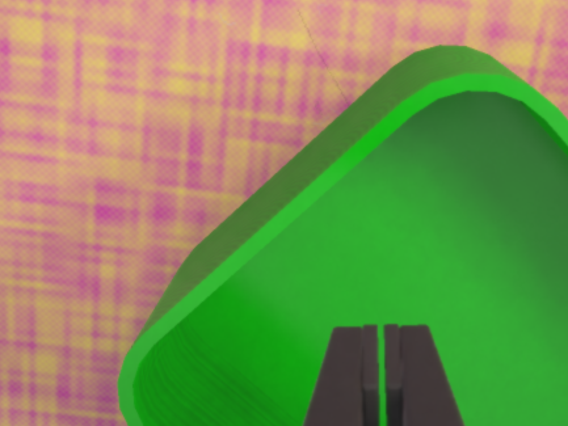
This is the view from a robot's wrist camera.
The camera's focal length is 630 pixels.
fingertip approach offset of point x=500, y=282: 9 cm
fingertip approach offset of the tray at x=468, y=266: 9 cm
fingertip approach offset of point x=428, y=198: 9 cm
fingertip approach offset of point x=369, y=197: 9 cm
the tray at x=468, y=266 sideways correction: right by 3 cm
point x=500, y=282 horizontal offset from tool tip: right by 4 cm
